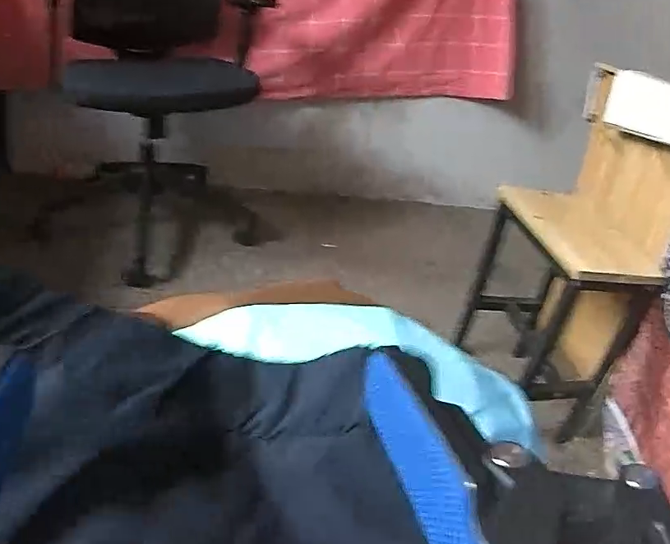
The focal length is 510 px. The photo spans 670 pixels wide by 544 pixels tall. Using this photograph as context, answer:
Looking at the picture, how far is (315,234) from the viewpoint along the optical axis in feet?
5.179

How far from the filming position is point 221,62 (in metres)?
1.272

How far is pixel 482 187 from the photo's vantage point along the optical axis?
1885 mm

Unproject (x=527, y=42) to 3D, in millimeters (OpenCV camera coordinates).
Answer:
(758, -795, 1638)

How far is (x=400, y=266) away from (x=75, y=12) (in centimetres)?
120.5

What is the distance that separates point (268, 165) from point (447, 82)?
71.1 cm

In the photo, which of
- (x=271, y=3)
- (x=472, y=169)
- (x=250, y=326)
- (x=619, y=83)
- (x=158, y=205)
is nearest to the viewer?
(x=250, y=326)

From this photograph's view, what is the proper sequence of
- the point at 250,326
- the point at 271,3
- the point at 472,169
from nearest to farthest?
the point at 250,326 < the point at 271,3 < the point at 472,169

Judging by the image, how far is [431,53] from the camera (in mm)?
1625

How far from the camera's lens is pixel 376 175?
5.913 feet

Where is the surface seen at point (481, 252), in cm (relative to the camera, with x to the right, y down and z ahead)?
(49.6, -5.4, 165.3)

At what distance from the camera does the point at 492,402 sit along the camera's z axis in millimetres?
400

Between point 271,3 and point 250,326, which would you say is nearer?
point 250,326

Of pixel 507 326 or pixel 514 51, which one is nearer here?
pixel 507 326

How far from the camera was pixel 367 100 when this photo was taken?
5.470ft

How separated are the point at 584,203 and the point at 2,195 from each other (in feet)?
5.732

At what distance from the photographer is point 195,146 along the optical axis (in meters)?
1.650

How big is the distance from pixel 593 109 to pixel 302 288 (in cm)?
102.9

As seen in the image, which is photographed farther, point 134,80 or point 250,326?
point 134,80

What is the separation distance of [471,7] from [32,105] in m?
1.604

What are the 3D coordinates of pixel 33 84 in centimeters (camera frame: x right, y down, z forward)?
(-93.9, -59.7, 131.4)

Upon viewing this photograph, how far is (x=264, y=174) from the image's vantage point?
5.708ft

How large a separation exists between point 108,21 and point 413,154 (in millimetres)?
1125
